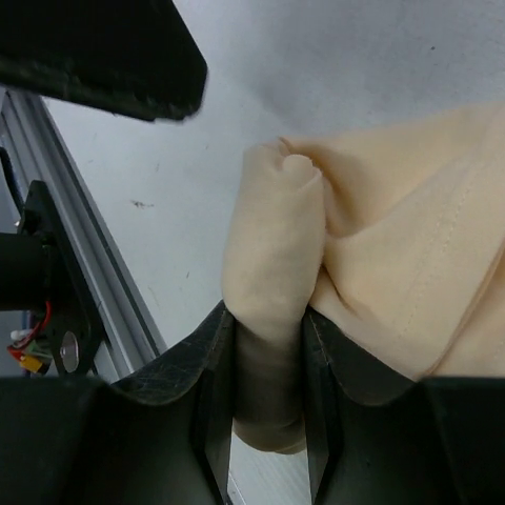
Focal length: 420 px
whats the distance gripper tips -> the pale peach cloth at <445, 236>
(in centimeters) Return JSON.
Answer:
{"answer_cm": 6.6}
